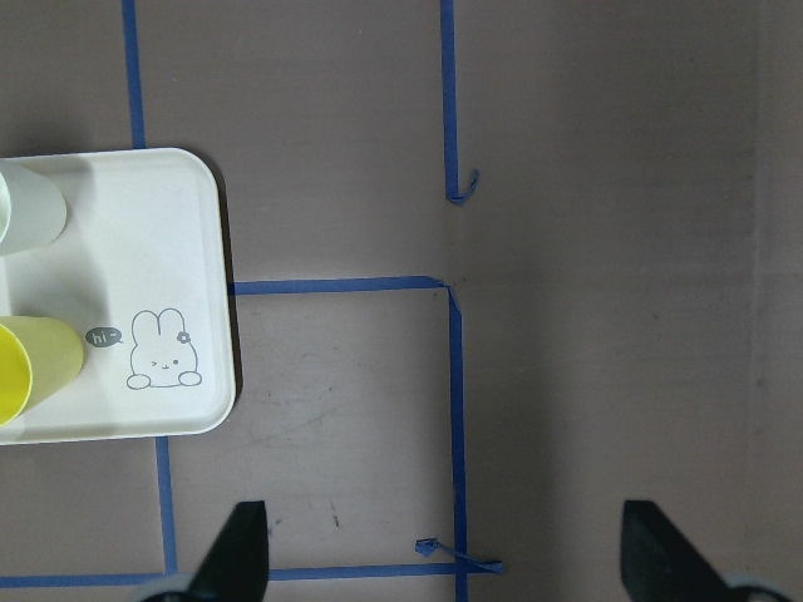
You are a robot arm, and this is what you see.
For the fingers to line up with the paper cup near (31,201), the hand should shift 27.2 centimeters left.
In the wrist camera image, the vertical offset of the paper cup near (31,201) from the gripper's pointing line is 10.0 centimeters up.
The paper cup near (31,201) lies ahead of the gripper tips, along the gripper axis, by 25.2 centimeters.
